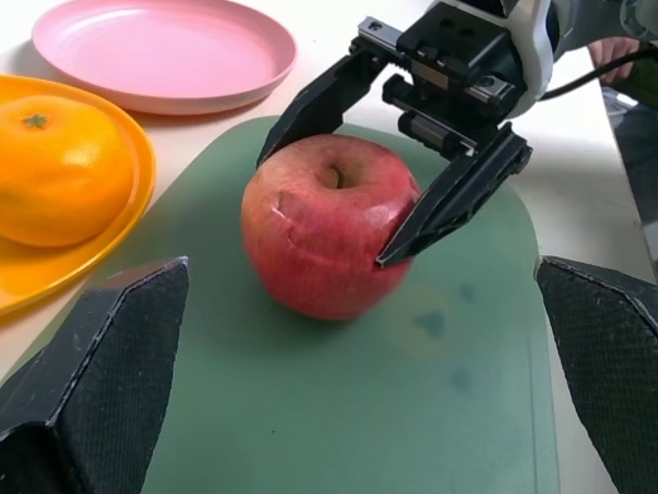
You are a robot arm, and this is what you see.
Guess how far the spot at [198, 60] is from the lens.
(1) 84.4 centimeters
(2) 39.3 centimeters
(2) 39.3 centimeters

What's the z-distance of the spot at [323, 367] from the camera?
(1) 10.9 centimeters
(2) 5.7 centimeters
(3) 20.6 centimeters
(3) 20.6 centimeters

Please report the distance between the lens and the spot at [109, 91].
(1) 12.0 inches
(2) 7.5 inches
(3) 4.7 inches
(1) 12.0 inches

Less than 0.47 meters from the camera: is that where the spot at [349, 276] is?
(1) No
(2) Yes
(2) Yes

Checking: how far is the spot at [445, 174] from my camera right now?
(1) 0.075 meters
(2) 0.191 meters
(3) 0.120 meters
(2) 0.191 meters

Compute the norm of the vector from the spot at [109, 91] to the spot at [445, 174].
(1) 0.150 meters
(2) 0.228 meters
(2) 0.228 meters

